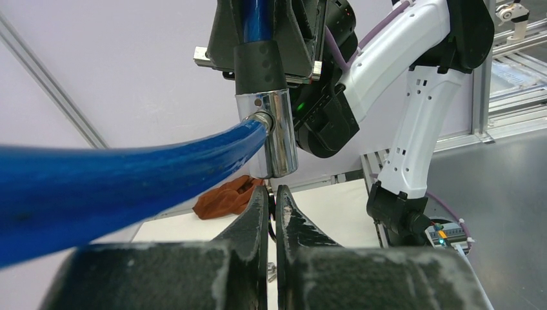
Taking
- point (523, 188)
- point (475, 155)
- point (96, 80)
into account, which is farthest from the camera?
point (96, 80)

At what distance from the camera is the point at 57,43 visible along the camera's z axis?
0.673 meters

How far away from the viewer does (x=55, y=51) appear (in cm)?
68.5

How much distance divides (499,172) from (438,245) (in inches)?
9.26

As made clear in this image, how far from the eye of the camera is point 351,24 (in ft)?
0.882

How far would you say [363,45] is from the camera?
32.2 centimetres

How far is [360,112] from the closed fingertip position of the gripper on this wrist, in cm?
19.4

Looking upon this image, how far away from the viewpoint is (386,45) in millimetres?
314

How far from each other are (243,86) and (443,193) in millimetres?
611

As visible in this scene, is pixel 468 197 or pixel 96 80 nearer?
pixel 468 197

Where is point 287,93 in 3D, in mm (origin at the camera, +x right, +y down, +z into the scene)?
(4, -27, 121)

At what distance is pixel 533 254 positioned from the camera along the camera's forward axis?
1.444ft

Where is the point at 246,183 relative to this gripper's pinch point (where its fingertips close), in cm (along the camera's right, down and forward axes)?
(-9.2, 6.5, 68.8)

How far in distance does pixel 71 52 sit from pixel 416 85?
2.563 ft

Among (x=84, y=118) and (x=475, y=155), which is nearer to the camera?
(x=475, y=155)

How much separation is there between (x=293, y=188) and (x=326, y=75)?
566 mm

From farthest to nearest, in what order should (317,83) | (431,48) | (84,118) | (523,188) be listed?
(84,118)
(523,188)
(431,48)
(317,83)

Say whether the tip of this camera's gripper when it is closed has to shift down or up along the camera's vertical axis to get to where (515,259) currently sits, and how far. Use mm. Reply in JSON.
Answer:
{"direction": "down", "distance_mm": 148}

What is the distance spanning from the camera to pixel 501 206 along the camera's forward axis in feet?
1.714

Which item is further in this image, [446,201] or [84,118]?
[84,118]

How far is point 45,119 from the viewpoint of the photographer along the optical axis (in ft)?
2.335

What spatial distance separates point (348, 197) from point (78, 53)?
757 millimetres

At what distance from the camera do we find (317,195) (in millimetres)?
728

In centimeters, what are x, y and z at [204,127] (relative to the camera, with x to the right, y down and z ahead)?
(-20.7, -8.0, 78.2)

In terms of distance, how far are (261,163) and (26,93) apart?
0.847 meters

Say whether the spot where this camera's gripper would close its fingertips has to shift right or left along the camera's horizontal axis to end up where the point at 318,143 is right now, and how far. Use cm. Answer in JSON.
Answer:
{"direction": "right", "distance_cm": 4.3}

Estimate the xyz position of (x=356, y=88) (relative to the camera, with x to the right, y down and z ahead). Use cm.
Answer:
(8.4, -7.3, 29.9)
